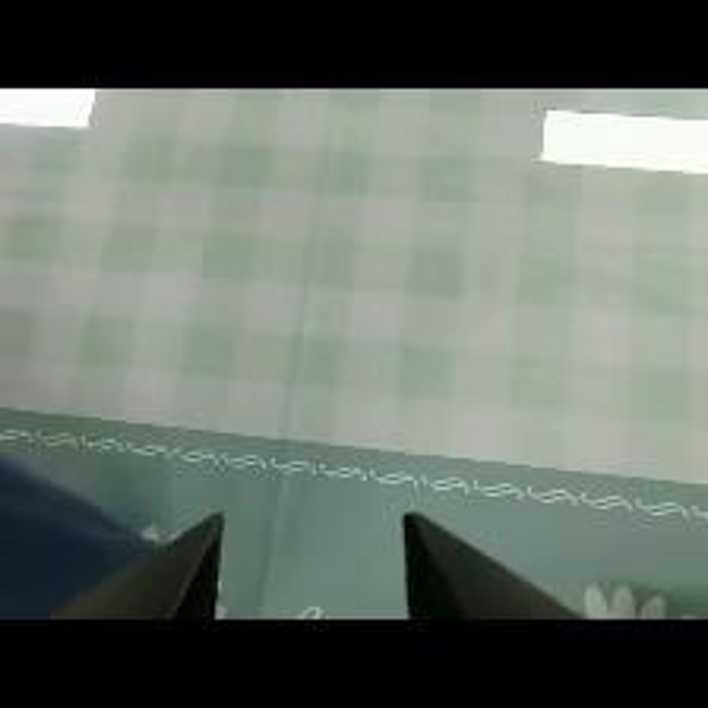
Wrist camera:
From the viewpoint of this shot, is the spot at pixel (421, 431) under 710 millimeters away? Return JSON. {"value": true}
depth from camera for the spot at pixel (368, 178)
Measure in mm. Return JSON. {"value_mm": 575}
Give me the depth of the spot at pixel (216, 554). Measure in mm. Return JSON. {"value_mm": 184}
